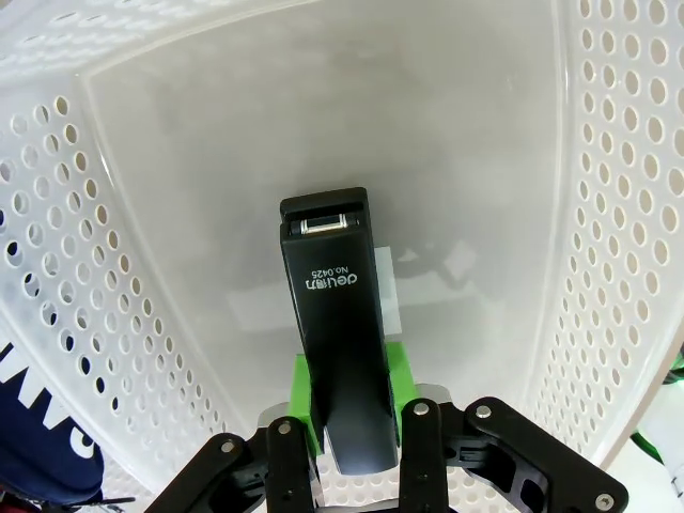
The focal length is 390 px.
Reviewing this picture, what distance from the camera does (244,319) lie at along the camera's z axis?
180mm

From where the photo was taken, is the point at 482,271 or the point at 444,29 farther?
the point at 482,271

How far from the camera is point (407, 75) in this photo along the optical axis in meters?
0.12

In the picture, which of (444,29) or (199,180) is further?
(199,180)

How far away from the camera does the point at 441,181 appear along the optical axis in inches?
5.65

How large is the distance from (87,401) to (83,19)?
0.13 m

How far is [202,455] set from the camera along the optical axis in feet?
0.31

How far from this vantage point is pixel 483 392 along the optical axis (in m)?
0.22

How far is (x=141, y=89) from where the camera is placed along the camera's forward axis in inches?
4.74

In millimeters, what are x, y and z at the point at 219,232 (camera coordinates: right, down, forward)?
(-51, -13, 154)

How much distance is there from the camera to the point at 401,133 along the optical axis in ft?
0.44

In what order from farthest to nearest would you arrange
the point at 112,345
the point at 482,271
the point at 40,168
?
the point at 482,271, the point at 112,345, the point at 40,168

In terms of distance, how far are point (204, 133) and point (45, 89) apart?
66mm

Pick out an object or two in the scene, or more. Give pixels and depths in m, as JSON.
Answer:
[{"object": "stapler", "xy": [335, 310], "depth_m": 0.122}, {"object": "basket floor", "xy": [321, 128], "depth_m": 0.132}, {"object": "lattice wall", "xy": [94, 269], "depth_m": 0.130}]

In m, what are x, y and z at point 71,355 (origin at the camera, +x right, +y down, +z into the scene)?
(-0.097, 0.033, 0.112)

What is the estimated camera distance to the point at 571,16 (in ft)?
0.33

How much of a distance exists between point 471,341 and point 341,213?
110 mm

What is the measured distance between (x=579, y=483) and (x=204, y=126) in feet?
0.52
